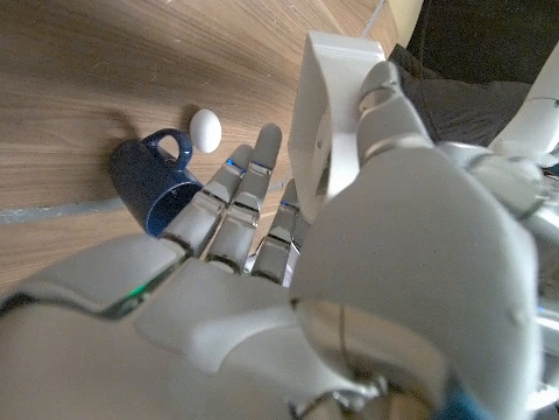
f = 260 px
camera-to-spot at x=346, y=277 distance: 6.0 cm
further back: the spot at x=93, y=148 or the spot at x=21, y=125: the spot at x=93, y=148
the spot at x=223, y=97 observed depth: 40.8 cm
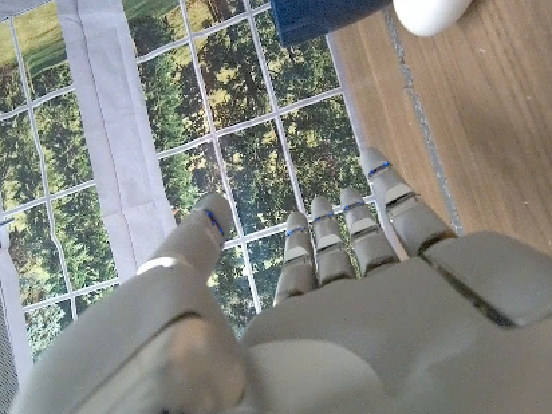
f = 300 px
camera-to-spot at x=477, y=142 distance: 18.7 cm
further back: the spot at x=469, y=194 or the spot at x=280, y=157: the spot at x=280, y=157
the spot at x=197, y=126 observed depth: 61.6 cm
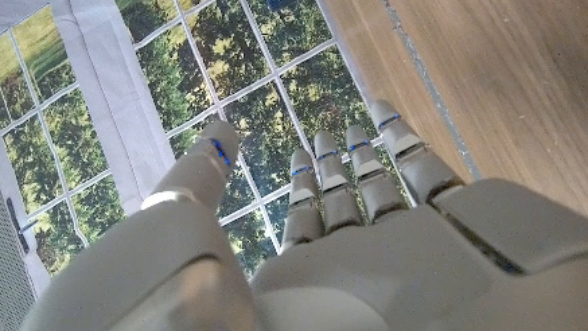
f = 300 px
camera-to-spot at x=160, y=132 distance: 64.2 cm
further back: the spot at x=466, y=3 or the spot at x=218, y=0: the spot at x=218, y=0
the spot at x=240, y=88 observed depth: 60.5 cm
